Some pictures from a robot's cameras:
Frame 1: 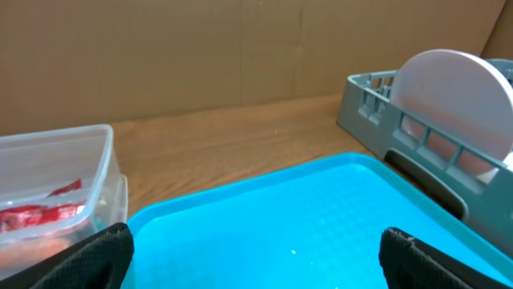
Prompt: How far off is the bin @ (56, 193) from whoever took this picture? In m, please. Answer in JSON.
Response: {"value_m": 0.384}

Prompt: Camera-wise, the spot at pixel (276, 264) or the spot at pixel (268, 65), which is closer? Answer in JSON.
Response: {"value": "spot at pixel (276, 264)"}

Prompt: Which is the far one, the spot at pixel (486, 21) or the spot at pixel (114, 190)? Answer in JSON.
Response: {"value": "spot at pixel (486, 21)"}

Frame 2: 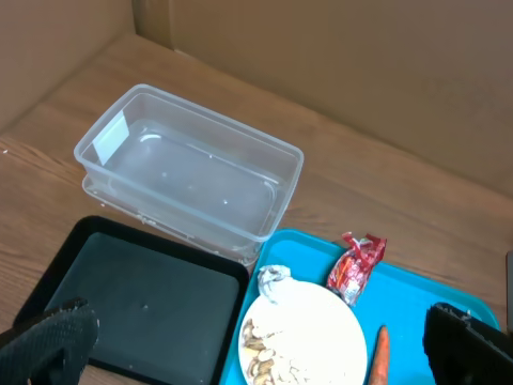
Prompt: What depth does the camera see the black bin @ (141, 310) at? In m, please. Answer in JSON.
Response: {"value_m": 0.496}

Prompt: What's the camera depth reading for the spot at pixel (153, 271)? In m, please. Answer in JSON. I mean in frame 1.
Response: {"value_m": 0.294}

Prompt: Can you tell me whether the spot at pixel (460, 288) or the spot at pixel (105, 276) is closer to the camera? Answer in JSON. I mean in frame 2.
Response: {"value": "spot at pixel (105, 276)"}

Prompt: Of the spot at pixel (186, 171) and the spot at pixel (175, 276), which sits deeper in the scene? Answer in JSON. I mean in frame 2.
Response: {"value": "spot at pixel (186, 171)"}

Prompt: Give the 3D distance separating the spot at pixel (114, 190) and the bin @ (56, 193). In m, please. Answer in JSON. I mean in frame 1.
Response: {"value_m": 0.124}

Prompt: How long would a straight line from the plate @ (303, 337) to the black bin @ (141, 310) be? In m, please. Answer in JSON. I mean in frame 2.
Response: {"value_m": 0.238}

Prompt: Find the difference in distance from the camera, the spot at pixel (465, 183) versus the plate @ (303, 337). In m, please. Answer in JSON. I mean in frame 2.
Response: {"value_m": 0.239}

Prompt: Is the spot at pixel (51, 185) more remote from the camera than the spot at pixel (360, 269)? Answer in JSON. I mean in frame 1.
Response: {"value": true}

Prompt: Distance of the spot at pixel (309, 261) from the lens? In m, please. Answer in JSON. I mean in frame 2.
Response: {"value_m": 0.581}

